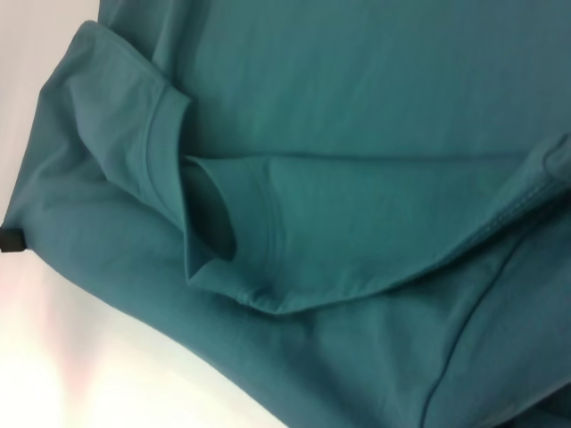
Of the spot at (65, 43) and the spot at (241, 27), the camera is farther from the spot at (65, 43).
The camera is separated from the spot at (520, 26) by 0.230 m.
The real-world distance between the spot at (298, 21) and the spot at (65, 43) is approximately 0.332 m.
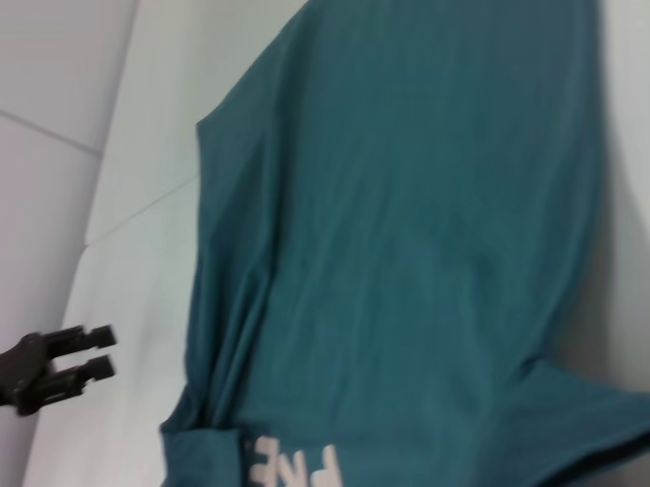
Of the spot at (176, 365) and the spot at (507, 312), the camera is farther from the spot at (176, 365).
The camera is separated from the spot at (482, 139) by 0.391 m.
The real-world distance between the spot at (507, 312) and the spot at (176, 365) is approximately 0.394 m.
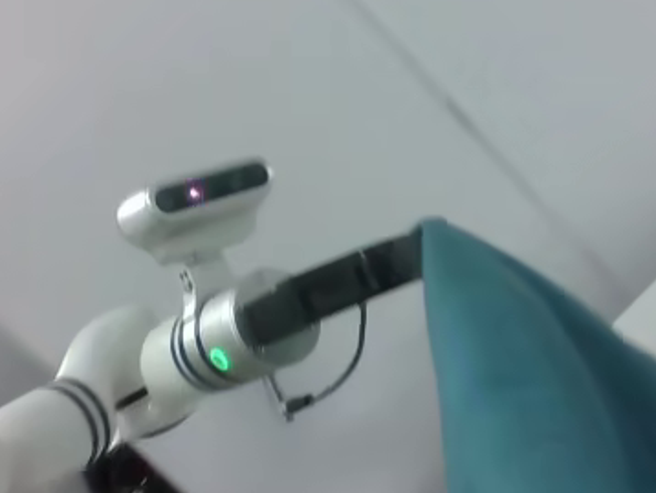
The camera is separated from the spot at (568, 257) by 0.961 m.
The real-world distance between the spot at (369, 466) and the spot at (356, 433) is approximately 0.030 m.
